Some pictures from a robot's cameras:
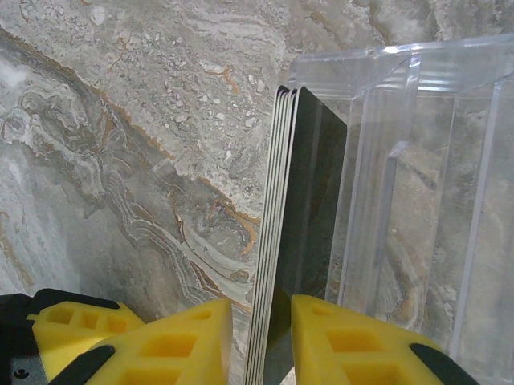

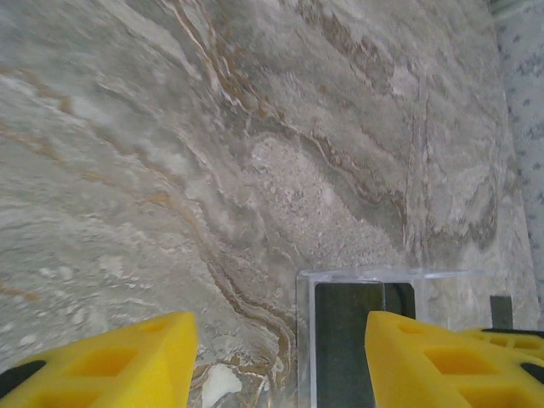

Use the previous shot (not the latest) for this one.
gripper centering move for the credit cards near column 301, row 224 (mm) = right by 12 / up by 24
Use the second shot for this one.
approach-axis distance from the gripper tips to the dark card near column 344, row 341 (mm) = 71
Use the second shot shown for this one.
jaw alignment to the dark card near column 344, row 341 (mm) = right by 38 / down by 83
